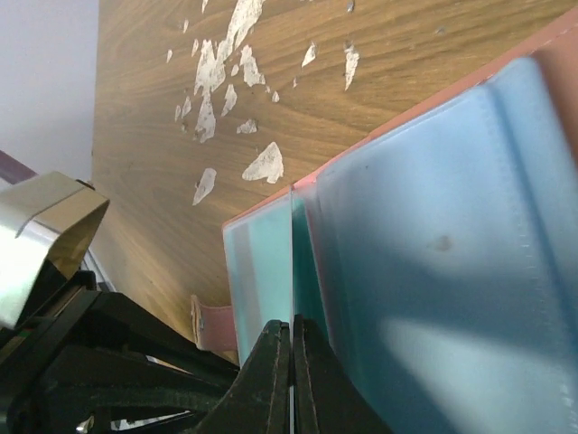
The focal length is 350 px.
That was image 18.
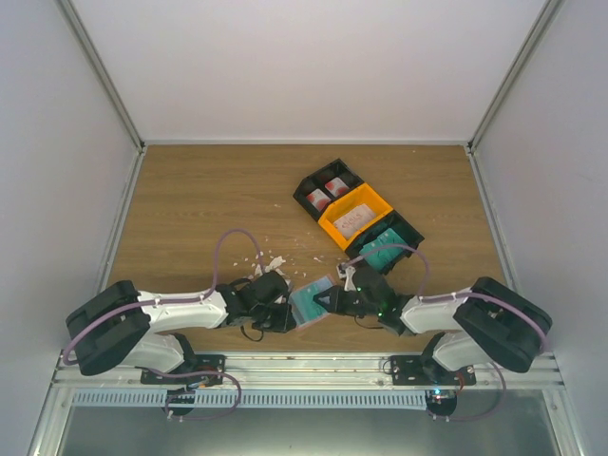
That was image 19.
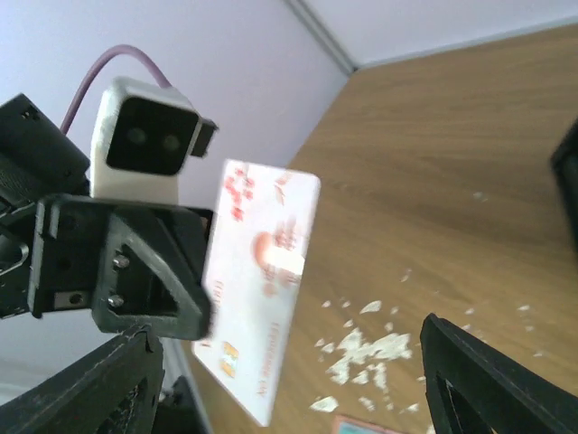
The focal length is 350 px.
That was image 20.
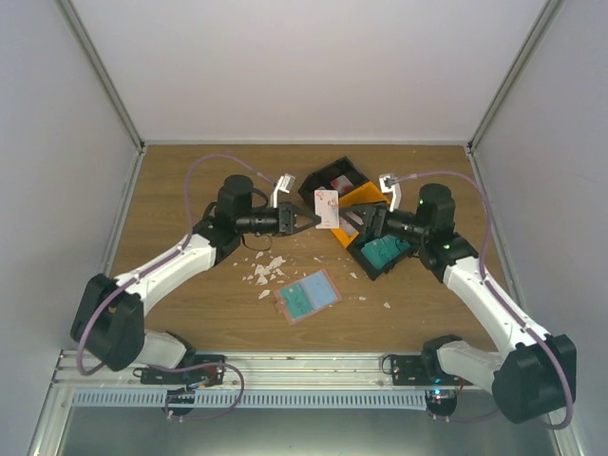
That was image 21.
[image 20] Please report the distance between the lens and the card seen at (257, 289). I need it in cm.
12.2 centimeters
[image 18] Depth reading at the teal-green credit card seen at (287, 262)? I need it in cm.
12.9 centimeters
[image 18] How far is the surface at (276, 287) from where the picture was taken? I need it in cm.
13.5 centimeters
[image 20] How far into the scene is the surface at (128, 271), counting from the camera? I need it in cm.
17.6 centimeters
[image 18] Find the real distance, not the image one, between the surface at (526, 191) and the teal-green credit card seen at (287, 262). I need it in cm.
7.8 centimeters
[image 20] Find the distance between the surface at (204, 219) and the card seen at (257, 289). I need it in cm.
11.5 centimeters
